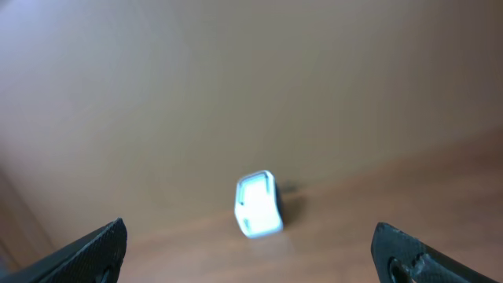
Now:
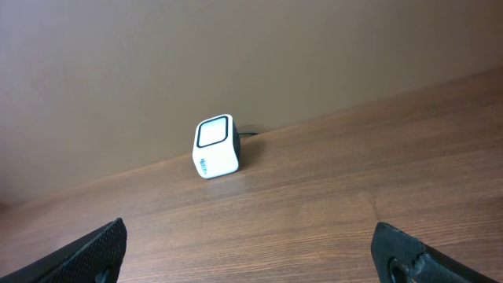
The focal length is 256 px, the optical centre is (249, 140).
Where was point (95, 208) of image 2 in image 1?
[144, 267]
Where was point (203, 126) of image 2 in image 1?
[243, 182]
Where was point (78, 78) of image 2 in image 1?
[135, 144]
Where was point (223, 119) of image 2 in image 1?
[263, 175]
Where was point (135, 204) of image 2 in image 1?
[182, 264]
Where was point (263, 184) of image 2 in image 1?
[308, 245]
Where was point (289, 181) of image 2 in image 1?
[335, 243]
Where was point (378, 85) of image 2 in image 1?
[418, 137]
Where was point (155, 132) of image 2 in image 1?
[199, 190]
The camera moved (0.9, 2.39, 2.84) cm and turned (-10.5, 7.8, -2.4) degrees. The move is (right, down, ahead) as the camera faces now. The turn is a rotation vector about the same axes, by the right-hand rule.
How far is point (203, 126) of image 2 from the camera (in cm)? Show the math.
Same point in image 1: (243, 182)
Lens distortion: small
Corrected for the turn = (243, 182) rotated by (10.5, -7.8, 2.4) degrees = (207, 134)
Parallax in y = 134 - 126 = 8 px, too small to triangulate
Estimated depth ≈ 57.4 cm
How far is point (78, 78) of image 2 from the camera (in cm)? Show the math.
Same point in image 1: (135, 144)
Lens distortion: small
Corrected for the turn = (135, 144) rotated by (10.5, -7.8, 2.4) degrees = (89, 89)
Parallax in x = 89 - 78 = 11 px
Pixels from centre = 89 - 249 = -160 px
Depth = (focal length * move right - pixels from centre * move ahead) / parallax = (256 * 0.9 - (-160) * 2.84) / 11 = (230.4 - (-454.4)) / 11 = 684.8 / 11 = 62.3 cm
